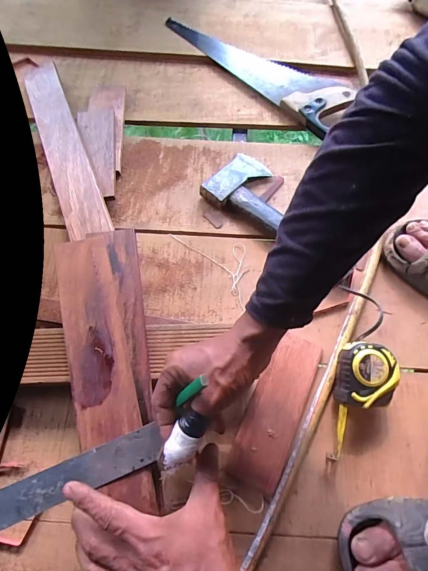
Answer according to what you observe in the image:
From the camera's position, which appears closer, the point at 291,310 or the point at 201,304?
the point at 291,310

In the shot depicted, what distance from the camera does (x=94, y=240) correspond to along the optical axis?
1.456 ft

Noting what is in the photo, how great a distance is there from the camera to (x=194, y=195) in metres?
0.571

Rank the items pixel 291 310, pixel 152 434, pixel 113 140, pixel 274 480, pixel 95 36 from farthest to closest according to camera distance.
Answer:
1. pixel 95 36
2. pixel 113 140
3. pixel 274 480
4. pixel 152 434
5. pixel 291 310

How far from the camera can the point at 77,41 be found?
2.290 feet

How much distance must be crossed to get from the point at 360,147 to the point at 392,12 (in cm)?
76.6

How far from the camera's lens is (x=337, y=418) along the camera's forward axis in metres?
0.429

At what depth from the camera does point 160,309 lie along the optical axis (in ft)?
1.610

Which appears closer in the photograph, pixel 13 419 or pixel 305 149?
pixel 13 419

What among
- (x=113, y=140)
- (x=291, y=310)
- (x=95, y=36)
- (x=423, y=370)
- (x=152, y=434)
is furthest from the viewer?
(x=95, y=36)

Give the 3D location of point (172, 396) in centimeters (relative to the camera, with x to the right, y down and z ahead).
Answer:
(-4.0, 10.7, 32.9)

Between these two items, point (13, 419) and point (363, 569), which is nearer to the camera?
point (363, 569)

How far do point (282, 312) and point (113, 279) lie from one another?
0.230 m

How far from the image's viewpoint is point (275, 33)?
715 millimetres

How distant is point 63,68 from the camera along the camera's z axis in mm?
687

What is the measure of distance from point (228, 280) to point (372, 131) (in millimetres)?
307

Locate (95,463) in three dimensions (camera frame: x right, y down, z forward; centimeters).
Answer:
(-11.9, 17.8, 34.2)

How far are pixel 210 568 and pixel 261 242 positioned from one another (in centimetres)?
40.7

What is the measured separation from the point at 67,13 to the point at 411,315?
0.876 metres

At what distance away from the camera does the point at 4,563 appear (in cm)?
38.0

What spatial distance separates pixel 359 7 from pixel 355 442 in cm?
89.1

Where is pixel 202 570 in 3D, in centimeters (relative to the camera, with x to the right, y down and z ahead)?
(-1.0, 23.1, 27.7)

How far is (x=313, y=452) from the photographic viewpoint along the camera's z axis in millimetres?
421
